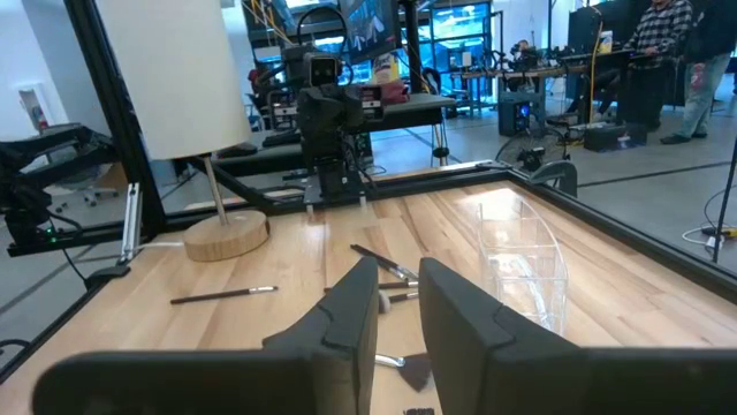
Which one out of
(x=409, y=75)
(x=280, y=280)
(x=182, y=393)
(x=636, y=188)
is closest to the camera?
(x=182, y=393)

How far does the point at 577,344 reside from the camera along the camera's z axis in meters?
0.328

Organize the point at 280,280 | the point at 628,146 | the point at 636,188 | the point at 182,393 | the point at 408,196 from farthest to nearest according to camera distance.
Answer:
the point at 628,146 → the point at 636,188 → the point at 408,196 → the point at 280,280 → the point at 182,393

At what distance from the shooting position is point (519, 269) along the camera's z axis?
17.90 inches

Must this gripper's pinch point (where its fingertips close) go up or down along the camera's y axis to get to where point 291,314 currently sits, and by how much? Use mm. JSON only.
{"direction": "down", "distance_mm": 100}

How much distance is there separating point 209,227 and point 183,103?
0.226 m

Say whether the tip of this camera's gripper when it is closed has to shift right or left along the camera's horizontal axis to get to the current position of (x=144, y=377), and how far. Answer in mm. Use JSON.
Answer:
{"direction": "left", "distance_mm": 31}

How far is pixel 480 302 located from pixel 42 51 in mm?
5271

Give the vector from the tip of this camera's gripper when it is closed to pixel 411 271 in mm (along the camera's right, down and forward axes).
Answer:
(48, 61, 371)

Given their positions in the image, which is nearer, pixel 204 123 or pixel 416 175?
pixel 204 123

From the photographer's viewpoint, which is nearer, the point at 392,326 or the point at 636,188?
the point at 392,326

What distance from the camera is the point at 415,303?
41.4 centimetres

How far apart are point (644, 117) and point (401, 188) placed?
405.1 centimetres

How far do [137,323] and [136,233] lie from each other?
27.4cm

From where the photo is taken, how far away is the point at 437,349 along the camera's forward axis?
0.296 ft

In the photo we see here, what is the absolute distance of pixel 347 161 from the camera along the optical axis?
2.392 feet

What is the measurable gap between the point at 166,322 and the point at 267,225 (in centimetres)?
25.1

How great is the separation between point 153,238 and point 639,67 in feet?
14.330

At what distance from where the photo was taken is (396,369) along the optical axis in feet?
1.062

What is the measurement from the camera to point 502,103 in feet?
13.724

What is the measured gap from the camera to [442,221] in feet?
2.013

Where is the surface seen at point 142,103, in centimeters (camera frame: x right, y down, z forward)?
(-29.4, -14.0, 48.6)

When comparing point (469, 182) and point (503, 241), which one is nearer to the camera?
point (503, 241)

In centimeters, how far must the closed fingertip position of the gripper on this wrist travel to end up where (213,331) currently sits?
36.8

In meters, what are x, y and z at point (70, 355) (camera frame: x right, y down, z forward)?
(-0.318, 0.157, 0.398)

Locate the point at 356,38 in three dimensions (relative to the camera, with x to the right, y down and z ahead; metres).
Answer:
(-0.036, -0.626, 1.362)

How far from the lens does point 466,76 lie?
4.377 metres
